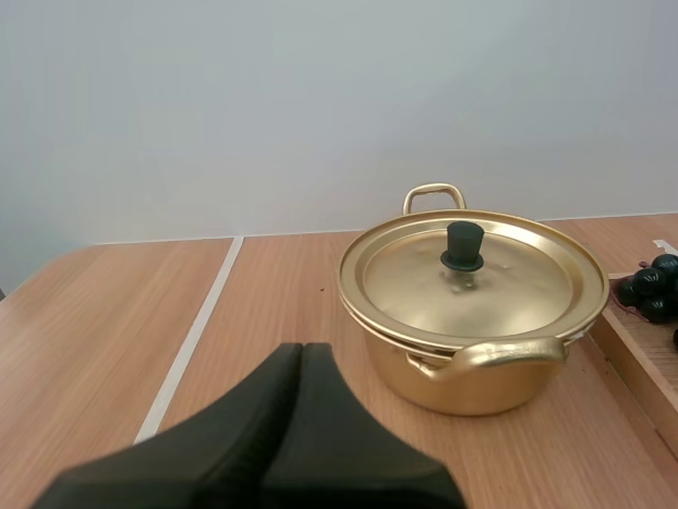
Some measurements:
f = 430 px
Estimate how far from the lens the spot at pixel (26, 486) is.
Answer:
9.8 in
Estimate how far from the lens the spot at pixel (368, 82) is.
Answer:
16.3 in
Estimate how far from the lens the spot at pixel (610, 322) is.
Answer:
11.5 in
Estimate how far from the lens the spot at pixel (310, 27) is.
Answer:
15.4 in
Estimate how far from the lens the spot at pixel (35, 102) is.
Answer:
17.2 in
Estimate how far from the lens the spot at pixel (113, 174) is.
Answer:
18.7 in
